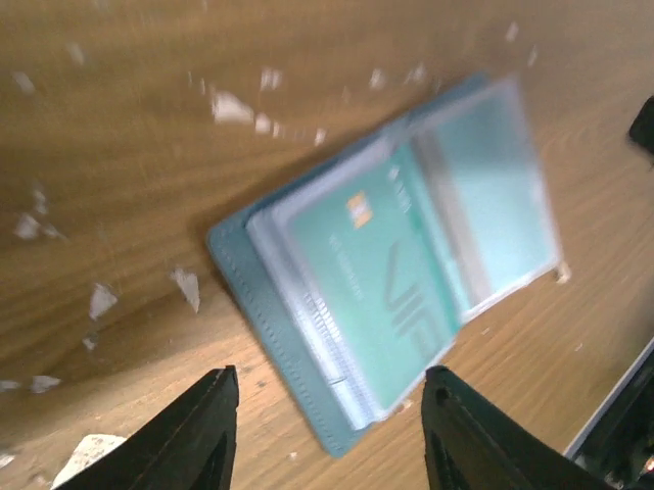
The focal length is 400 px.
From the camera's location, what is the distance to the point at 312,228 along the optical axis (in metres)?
0.134

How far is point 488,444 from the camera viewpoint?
0.060m

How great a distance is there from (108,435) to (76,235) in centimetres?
5.8

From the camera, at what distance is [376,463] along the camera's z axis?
0.175 meters

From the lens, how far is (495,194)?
180 millimetres

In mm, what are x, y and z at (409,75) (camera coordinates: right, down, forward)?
(36, -76, 174)

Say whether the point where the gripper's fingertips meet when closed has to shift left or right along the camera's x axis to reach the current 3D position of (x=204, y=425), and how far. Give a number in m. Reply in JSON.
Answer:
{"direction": "left", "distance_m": 0.024}

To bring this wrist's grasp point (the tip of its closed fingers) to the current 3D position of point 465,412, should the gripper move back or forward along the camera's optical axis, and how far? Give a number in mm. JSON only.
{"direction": "back", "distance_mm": 25}

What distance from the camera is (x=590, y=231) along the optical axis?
0.912 feet

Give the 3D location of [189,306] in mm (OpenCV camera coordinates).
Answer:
(-43, 18, 126)

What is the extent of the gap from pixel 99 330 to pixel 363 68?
0.434ft

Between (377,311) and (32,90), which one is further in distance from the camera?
(377,311)

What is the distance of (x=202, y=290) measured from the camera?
0.128 meters

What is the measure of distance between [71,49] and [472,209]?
0.155 m

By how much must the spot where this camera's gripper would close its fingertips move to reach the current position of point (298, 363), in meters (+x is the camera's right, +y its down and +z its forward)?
(-0.010, 0.007, 0.048)

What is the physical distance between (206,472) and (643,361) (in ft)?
1.341

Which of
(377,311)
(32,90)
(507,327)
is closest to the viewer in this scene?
(32,90)

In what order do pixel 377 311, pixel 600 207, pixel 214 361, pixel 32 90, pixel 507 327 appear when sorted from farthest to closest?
pixel 600 207
pixel 507 327
pixel 377 311
pixel 214 361
pixel 32 90

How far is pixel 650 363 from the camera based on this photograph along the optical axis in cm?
34.6

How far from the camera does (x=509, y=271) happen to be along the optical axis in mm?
190

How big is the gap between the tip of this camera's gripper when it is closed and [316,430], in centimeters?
6.8

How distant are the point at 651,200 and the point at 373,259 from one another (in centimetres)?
32.6

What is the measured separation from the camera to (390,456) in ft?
0.589

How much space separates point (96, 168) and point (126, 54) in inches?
1.33

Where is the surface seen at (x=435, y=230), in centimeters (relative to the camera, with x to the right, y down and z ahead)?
(4.7, -0.8, 17.0)

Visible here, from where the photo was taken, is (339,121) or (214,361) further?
(339,121)

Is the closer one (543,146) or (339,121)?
(339,121)
